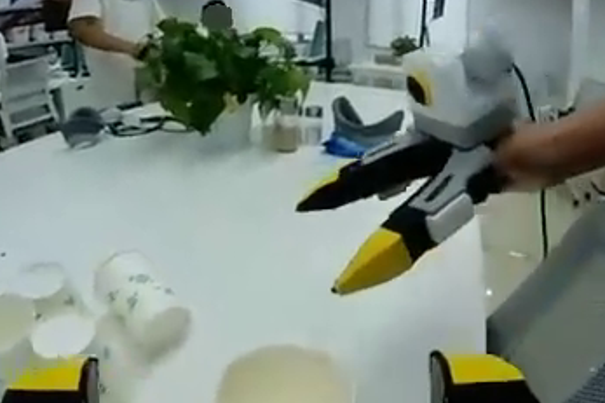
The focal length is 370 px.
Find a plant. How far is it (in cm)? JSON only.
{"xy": [201, 72], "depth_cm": 71.8}
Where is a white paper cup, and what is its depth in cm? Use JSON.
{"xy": [126, 283], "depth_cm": 31.1}
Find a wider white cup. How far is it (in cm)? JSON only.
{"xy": [285, 396], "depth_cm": 18.1}
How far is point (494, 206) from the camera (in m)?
2.350
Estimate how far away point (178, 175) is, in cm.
72.2
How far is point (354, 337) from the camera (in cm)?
32.6
